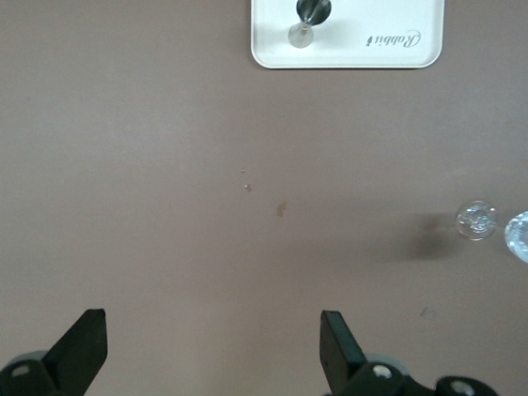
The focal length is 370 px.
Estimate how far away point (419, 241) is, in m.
0.630
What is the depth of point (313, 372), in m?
0.660
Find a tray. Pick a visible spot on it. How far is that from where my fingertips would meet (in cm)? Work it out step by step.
Where the fingertips would meet: at (213, 332), depth ≈ 16.4 cm
Tray: at (384, 51), depth ≈ 59.4 cm
Ahead = object depth - fingertip depth = 59.4 - 16.4 = 43.0 cm
Right of the fingertips ≈ 25.5 cm
Down from the fingertips ≈ -30.0 cm
Straight-line distance = √(ahead² + right² + down²) = √(43.0² + 25.5² + (-30.0)²) = 58.3 cm
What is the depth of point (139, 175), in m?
0.629
